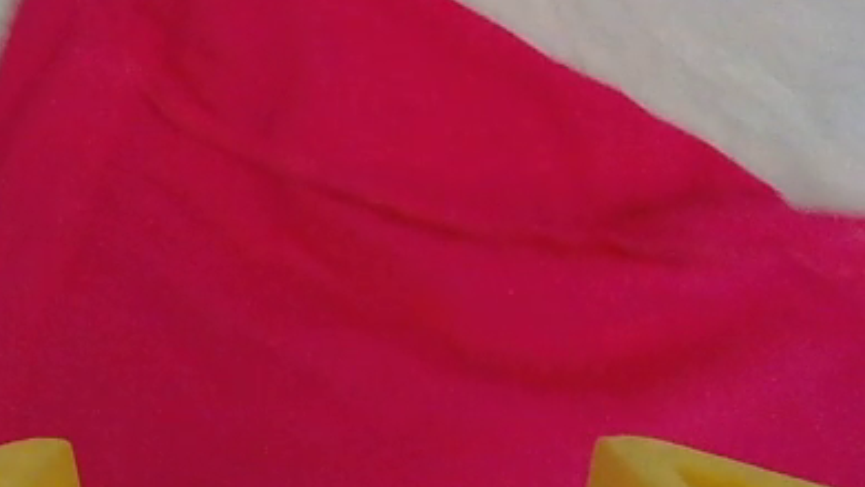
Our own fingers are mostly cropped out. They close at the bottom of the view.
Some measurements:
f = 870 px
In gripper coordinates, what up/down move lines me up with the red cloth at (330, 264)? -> 2.3 inches down
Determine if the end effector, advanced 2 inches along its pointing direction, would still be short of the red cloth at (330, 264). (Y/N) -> Y
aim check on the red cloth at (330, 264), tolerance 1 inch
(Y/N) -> N
